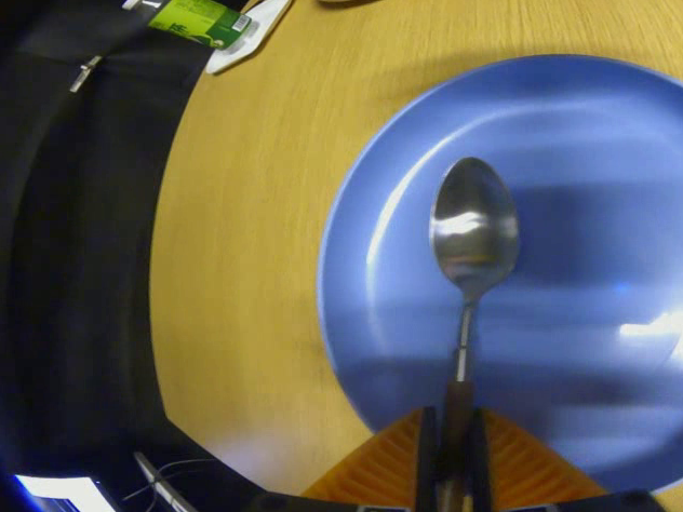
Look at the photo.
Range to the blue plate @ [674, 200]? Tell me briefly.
The blue plate @ [674, 200] appears at a camera distance of 8.9 cm.

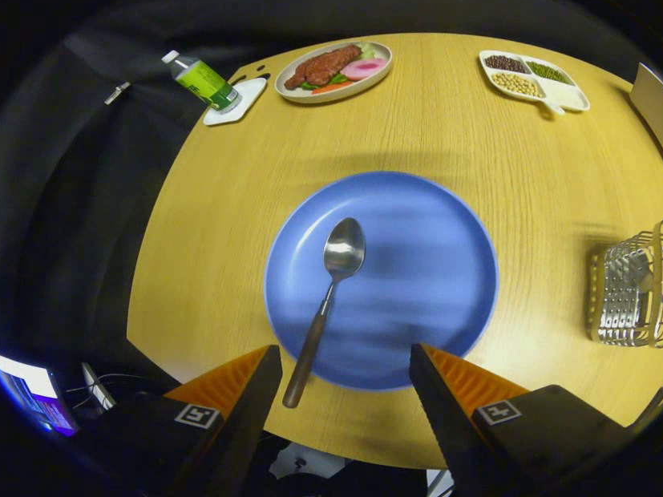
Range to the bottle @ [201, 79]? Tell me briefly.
The bottle @ [201, 79] appears at a camera distance of 33.2 cm.

